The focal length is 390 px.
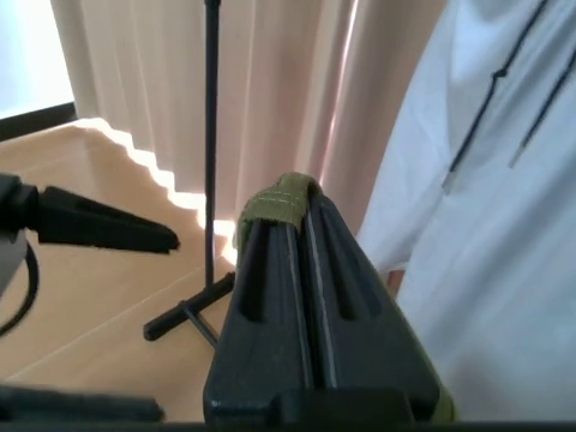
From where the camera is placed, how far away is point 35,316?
0.93 m

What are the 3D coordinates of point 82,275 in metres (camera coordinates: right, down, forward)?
(-0.557, 0.161, 1.019)

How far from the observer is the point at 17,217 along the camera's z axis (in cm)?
20.2

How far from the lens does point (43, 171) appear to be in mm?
1327

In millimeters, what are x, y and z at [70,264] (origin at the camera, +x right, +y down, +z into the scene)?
(-604, 135, 1042)

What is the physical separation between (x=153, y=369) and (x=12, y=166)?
3.272ft

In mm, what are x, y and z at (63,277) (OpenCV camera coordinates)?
(-606, 166, 1009)

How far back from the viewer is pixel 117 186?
1.29 metres

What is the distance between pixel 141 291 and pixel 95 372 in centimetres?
22.4

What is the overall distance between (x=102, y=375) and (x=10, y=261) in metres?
0.75

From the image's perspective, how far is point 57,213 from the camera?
21.4 centimetres

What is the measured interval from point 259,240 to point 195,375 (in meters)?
0.84

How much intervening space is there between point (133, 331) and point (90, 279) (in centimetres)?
21.6

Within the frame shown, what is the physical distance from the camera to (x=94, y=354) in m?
0.87

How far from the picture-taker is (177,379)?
846 millimetres

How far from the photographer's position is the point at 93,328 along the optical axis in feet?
3.00

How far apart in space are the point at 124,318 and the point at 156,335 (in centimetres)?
10.3

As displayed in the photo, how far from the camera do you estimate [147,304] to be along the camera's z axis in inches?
38.12
